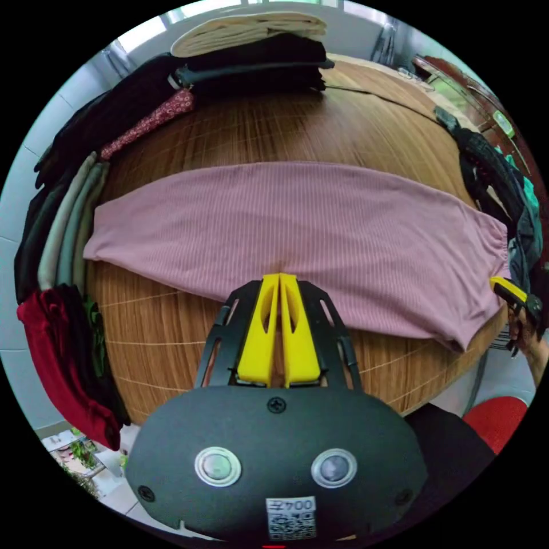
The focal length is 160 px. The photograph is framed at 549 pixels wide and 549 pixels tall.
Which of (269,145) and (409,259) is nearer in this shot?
(409,259)

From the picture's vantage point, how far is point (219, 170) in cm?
23.0

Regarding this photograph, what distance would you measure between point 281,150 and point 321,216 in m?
0.178

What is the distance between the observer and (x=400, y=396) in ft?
0.628

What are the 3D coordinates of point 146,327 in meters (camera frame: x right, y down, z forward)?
(-0.240, 0.088, 0.232)

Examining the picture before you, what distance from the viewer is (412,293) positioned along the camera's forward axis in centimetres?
17.9

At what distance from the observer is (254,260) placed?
0.705 ft

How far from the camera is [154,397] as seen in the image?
8.43 inches

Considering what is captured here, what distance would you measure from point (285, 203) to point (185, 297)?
208mm

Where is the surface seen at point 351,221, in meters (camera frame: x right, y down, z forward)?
(0.105, -0.082, 0.204)

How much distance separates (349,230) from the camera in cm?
20.1

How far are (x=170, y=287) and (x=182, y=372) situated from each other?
0.146 m

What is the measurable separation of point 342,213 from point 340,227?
0.024 meters

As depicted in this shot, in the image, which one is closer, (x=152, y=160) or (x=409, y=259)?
(x=409, y=259)

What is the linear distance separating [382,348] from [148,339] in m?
0.401

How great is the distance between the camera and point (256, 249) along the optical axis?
0.217 meters

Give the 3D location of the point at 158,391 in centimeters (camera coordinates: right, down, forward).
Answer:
(-22.9, 21.5, 21.6)

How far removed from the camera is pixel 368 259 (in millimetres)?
193

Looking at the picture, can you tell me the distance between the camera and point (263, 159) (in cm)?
25.3

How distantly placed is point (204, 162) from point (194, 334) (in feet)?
1.087
